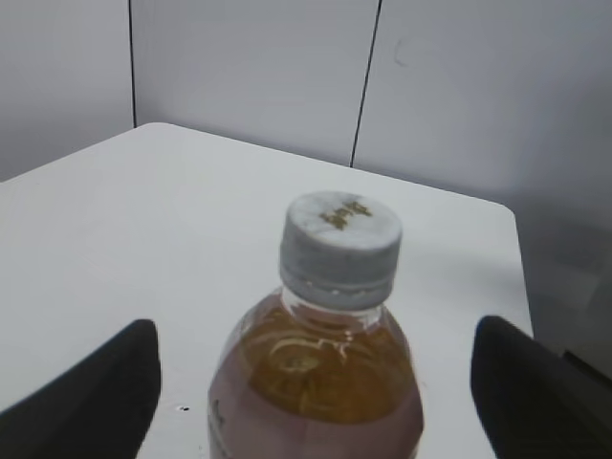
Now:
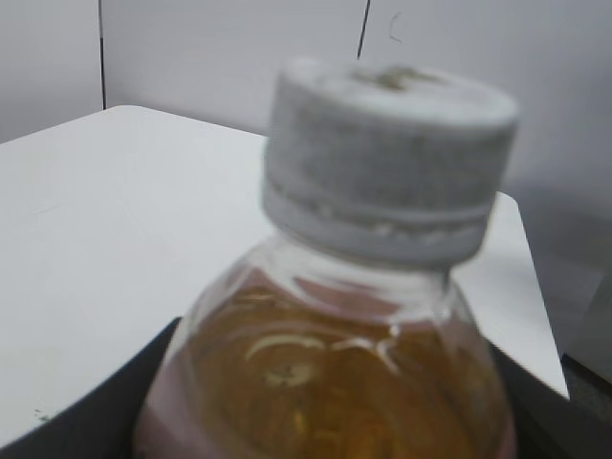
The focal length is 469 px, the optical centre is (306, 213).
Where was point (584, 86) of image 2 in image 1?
[576, 105]
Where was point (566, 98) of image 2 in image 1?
[559, 115]
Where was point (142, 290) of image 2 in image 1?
[176, 294]
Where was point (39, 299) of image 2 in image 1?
[93, 302]
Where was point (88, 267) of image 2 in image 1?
[131, 274]
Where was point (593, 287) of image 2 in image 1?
[588, 290]
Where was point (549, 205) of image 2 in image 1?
[545, 213]
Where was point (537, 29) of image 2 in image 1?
[532, 53]
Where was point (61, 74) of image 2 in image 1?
[98, 95]
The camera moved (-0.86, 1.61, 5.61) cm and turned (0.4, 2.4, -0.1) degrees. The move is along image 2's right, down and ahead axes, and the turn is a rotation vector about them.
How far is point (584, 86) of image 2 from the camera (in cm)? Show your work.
In image 1: (576, 105)
Lens distortion: small
With the camera's turn undone = (576, 105) rotated by (-0.4, -2.4, 0.1) degrees = (550, 111)
Parallax in x = 550 − 584 = -34 px
Pixels from centre = 550 − 306 = 244 px
Depth = (focal length × move right − pixels from centre × move ahead) ÷ parallax = (469 × (-0.86) − 244 × 5.61) ÷ (-34) = (-403.34 − 1368.84) ÷ (-34) = -1772.18 ÷ (-34) = 52.1 cm
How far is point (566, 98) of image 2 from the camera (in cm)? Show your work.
In image 1: (559, 115)
Lens distortion: small
With the camera's turn undone = (559, 115) rotated by (-0.4, -2.4, 0.1) degrees = (534, 121)
Parallax in x = 534 − 566 = -32 px
Pixels from centre = 534 − 306 = 228 px
Depth = (focal length × move right − pixels from centre × move ahead) ÷ parallax = (469 × (-0.86) − 228 × 5.61) ÷ (-32) = (-403.34 − 1279.08) ÷ (-32) = -1682.42 ÷ (-32) = 52.6 cm
